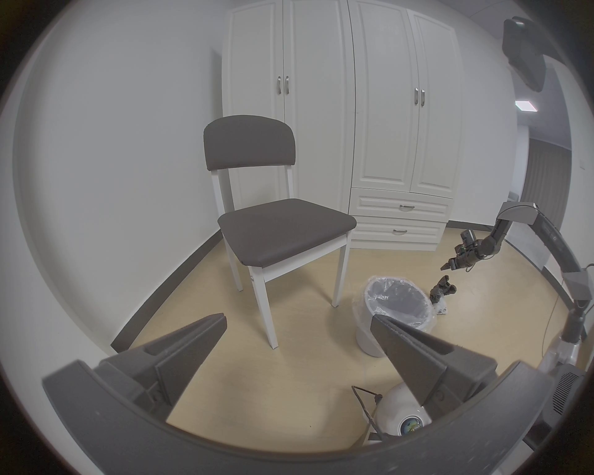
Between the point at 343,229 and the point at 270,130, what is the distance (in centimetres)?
49.9

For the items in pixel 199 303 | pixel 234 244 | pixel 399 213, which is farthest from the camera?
pixel 399 213

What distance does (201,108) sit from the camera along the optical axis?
2.694 feet

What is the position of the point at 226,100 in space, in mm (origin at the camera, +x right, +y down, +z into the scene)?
(-431, -851, 746)

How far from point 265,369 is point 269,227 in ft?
1.638

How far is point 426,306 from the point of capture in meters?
0.405

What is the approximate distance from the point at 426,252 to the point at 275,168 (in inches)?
50.62

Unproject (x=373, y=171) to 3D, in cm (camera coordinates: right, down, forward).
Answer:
(46.4, -40.0, 86.9)

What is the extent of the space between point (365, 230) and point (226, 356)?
106.4 centimetres

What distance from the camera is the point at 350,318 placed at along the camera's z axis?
646mm

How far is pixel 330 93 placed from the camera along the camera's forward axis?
68.6cm

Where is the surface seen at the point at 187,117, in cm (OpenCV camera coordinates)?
(-68.7, -75.7, 73.7)

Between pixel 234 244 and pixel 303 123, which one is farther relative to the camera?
pixel 303 123

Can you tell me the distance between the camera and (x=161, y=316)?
1.991 ft

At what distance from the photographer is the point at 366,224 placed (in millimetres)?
1040

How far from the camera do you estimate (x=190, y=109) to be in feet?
2.406

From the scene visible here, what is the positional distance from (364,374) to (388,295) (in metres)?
0.303

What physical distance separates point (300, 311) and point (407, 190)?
0.966m

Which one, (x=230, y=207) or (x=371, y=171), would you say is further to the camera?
(x=230, y=207)

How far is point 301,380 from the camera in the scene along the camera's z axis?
0.431 metres

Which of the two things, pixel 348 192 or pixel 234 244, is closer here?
pixel 234 244

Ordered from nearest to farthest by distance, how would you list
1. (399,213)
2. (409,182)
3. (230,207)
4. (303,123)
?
1. (303,123)
2. (409,182)
3. (399,213)
4. (230,207)

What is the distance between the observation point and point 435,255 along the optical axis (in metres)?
1.015
